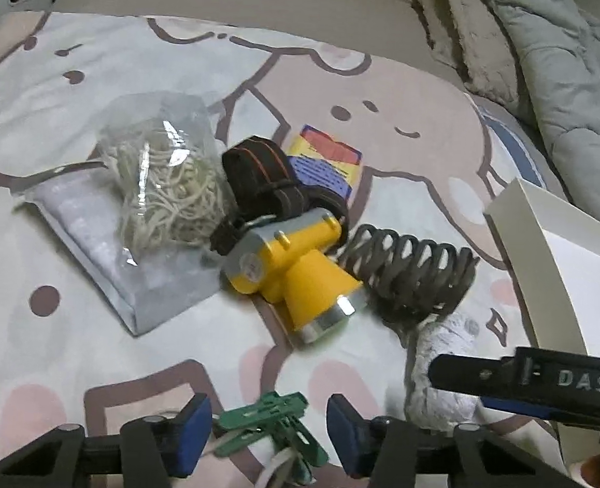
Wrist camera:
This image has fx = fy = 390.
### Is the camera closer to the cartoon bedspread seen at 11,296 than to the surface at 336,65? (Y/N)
Y

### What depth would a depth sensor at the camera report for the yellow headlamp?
225 millimetres

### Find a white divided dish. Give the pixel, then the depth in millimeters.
not visible

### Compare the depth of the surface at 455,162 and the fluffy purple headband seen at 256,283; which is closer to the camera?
not in this picture

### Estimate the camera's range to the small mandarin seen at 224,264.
not in the image

